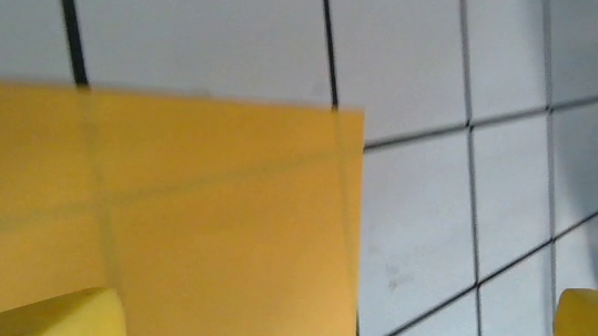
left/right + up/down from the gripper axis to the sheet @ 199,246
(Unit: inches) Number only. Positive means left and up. [2.0, -1.3]
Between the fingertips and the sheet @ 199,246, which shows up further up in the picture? the sheet @ 199,246
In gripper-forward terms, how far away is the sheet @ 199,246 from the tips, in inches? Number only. 2.3
